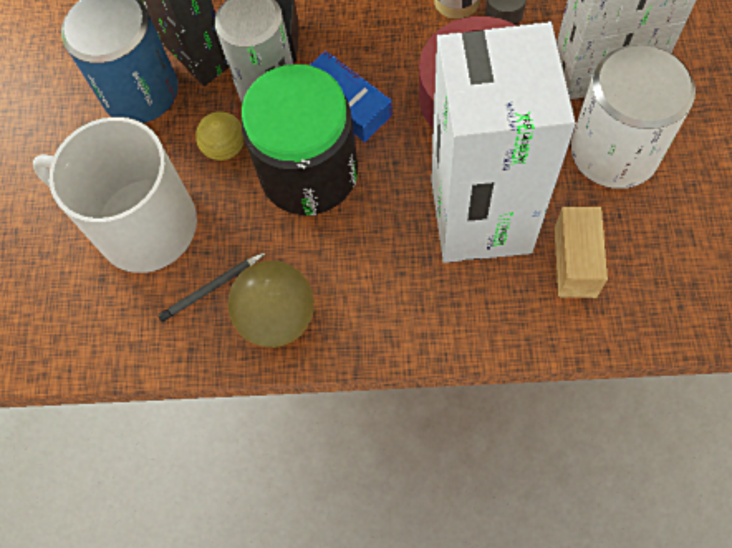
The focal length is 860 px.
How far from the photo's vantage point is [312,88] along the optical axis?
2.133 ft

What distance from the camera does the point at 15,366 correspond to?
70.4 centimetres

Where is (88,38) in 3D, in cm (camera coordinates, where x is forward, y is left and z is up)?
(68.1, 22.7, 19.3)

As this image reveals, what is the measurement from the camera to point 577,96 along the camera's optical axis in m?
0.760

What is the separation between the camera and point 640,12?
0.655 meters

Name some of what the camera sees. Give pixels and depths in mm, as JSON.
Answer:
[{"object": "mug", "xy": [115, 184], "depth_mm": 739}, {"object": "ball", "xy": [270, 303], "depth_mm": 643}, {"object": "jar", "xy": [300, 138], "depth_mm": 636}]

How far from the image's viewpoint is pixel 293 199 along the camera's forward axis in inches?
27.66

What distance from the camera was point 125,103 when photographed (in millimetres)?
738

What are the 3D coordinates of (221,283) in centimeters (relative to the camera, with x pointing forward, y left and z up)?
(71.4, 12.0, -0.7)

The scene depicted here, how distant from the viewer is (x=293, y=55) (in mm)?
781

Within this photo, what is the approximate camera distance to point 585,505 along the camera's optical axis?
1371 mm
